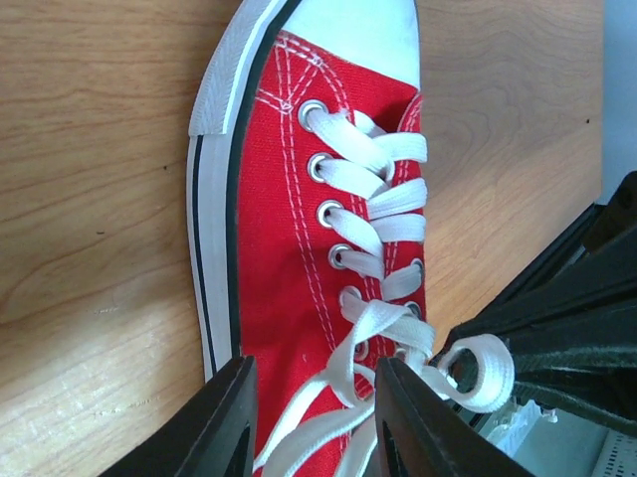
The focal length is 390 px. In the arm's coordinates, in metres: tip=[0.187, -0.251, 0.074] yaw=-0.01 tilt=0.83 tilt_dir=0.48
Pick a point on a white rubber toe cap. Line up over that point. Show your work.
White rubber toe cap: at (372, 34)
Spot straight below the gripper: (233, 342)
Error right in the picture ≈ 0.043 m
Error up in the picture ≈ 0.100 m
Picture right, in the arm's axes = (cos(yaw), sin(yaw)) = (cos(-0.01), sin(-0.01)) = (1.000, -0.010)
Picture up, in the arm's axes = (-sin(yaw), cos(yaw)) = (0.010, 1.000)
Move = error right × picture right + error up × picture up = 0.043 × (1.000, -0.010) + 0.100 × (0.010, 1.000) = (0.044, 0.100) m
Goal = tip + move = (0.187, -0.251) + (0.044, 0.100) = (0.231, -0.151) m
Distance to move = √(0.044² + 0.100²) = 0.109 m
Lined up before the move (within 0.02 m)? 0.109 ≥ 0.02, so no
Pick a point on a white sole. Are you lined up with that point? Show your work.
White sole: at (222, 91)
Spot straight below the gripper: (233, 342)
Error right in the picture ≈ -0.001 m
Error up in the picture ≈ 0.078 m
Picture right, in the arm's axes = (cos(yaw), sin(yaw)) = (cos(-0.01), sin(-0.01)) = (1.000, -0.010)
Picture up, in the arm's axes = (-sin(yaw), cos(yaw)) = (0.010, 1.000)
Move = error right × picture right + error up × picture up = -0.001 × (1.000, -0.010) + 0.078 × (0.010, 1.000) = (0.000, 0.078) m
Goal = tip + move = (0.187, -0.251) + (0.000, 0.078) = (0.187, -0.173) m
Distance to move = √(0.000² + 0.078²) = 0.078 m
Lined up (within 0.02 m)? 0.078 ≥ 0.02, so no
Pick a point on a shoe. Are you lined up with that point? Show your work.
Shoe: at (309, 149)
Spot straight below the gripper: (233, 342)
Error right in the picture ≈ 0.023 m
Error up in the picture ≈ 0.061 m
Picture right, in the arm's axes = (cos(yaw), sin(yaw)) = (cos(-0.01), sin(-0.01)) = (1.000, -0.010)
Picture up, in the arm's axes = (-sin(yaw), cos(yaw)) = (0.010, 1.000)
Move = error right × picture right + error up × picture up = 0.023 × (1.000, -0.010) + 0.061 × (0.010, 1.000) = (0.024, 0.061) m
Goal = tip + move = (0.187, -0.251) + (0.024, 0.061) = (0.211, -0.190) m
Distance to move = √(0.024² + 0.061²) = 0.066 m
Lined up (within 0.02 m)? 0.066 ≥ 0.02, so no
